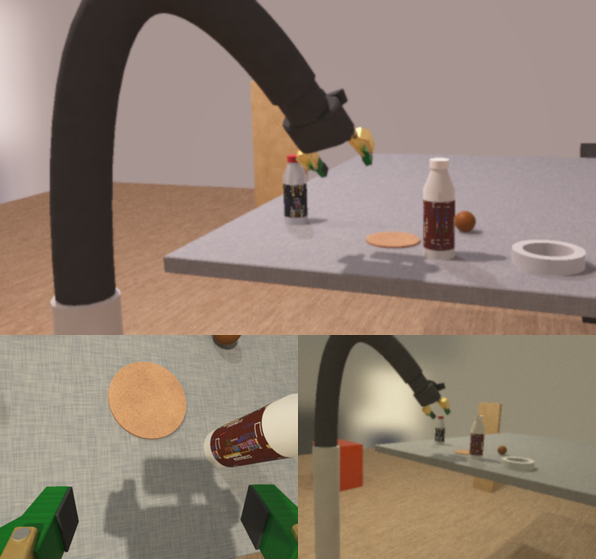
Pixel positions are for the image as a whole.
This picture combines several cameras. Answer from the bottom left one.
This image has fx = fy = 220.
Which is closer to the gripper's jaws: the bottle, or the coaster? bottle
